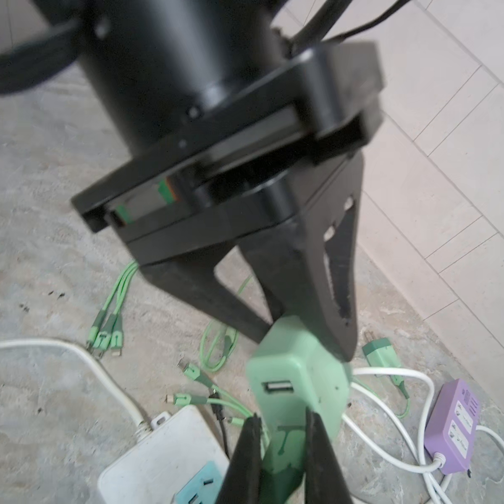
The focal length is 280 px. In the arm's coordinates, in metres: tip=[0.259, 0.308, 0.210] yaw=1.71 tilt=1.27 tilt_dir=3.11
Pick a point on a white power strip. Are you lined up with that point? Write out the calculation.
White power strip: at (144, 478)
Spot straight below the gripper: (281, 434)
Gap right in the picture ~ -0.018 m
Gap up in the picture ~ 0.012 m (as if seen from straight overhead; perspective puts the point's pixel below the landing spot)
Picture right, in the arm's axes = (cos(yaw), sin(yaw)) = (cos(1.71), sin(1.71)) = (-0.139, 0.990)
Picture up, in the arm's axes = (-sin(yaw), cos(yaw)) = (-0.990, -0.139)
Move = gap right * picture right + gap up * picture up = -0.018 * (-0.139, 0.990) + 0.012 * (-0.990, -0.139) = (-0.009, -0.019) m
Target = tip + move = (0.259, 0.308) + (-0.009, -0.019) = (0.250, 0.289) m
Length of the move = sqrt((-0.009)**2 + (-0.019)**2) = 0.021 m
Lined up (within 0.02 m)? 0.021 >= 0.02, so no
